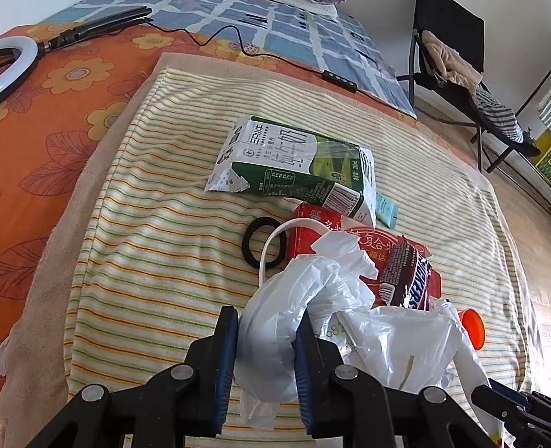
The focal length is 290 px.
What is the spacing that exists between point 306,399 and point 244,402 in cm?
7.1

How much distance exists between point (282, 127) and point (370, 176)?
0.304 feet

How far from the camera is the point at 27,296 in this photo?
0.482 ft

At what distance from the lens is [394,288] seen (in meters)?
0.21

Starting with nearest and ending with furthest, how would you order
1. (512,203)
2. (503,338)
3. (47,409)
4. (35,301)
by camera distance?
(47,409) → (35,301) → (503,338) → (512,203)

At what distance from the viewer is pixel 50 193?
0.666 ft

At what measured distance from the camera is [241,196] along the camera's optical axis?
246mm

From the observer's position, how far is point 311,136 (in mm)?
264

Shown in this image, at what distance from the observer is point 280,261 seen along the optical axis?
0.22 metres

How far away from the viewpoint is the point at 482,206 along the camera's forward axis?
0.43 meters

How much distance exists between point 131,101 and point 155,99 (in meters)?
0.03

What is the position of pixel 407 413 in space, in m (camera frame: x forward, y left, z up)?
(0.062, -0.037, -0.051)

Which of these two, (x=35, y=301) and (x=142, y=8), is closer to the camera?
(x=35, y=301)

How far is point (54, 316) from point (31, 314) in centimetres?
2.0

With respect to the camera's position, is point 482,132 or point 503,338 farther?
point 482,132

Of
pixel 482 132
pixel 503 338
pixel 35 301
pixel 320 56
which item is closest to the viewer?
pixel 35 301

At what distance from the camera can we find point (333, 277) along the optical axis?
0.13 meters

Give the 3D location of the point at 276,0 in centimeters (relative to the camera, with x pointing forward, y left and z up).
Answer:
(94.6, -1.7, 91.2)

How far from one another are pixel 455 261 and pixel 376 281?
0.16 m

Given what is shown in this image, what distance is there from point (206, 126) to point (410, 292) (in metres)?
0.25

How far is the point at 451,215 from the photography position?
36.6 cm

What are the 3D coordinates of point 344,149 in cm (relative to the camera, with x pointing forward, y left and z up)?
(26.1, -6.4, 6.9)

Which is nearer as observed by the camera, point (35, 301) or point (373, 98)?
point (35, 301)
